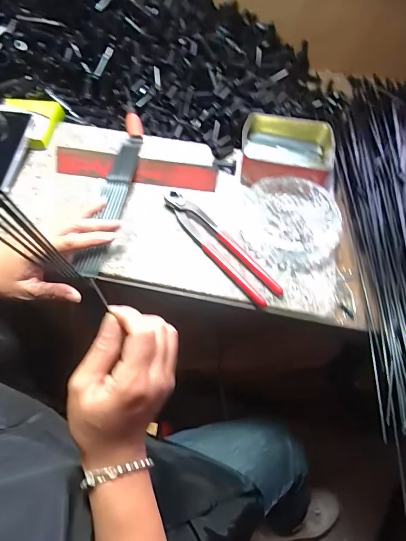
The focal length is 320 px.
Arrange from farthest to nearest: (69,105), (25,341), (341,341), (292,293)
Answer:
(341,341), (69,105), (25,341), (292,293)

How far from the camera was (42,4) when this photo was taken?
559 mm

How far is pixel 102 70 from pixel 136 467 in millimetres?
602

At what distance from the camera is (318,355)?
0.920m

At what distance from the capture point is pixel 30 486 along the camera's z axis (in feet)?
0.687

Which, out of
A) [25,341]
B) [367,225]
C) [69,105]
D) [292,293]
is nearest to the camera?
[292,293]

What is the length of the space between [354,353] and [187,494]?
66.4 centimetres

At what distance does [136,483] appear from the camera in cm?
24.0

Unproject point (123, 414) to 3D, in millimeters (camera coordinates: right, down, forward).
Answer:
(-55, 100, 222)

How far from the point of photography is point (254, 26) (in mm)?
630

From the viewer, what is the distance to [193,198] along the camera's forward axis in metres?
0.450

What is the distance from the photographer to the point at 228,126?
0.502 metres

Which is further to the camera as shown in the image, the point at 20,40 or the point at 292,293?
the point at 20,40

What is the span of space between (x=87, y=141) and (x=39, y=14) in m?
0.264

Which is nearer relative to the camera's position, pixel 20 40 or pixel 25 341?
pixel 25 341

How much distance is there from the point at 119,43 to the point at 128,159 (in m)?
0.252

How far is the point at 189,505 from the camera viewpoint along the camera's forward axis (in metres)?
0.388

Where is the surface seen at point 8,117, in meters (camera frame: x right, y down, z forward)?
(-0.337, -0.264, 0.553)

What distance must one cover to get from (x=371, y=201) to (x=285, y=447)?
393mm

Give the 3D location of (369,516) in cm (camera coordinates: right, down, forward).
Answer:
(48.4, 71.3, 92.9)

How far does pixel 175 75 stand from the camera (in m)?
0.531

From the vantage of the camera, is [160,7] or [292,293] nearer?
[292,293]

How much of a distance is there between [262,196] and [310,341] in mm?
629
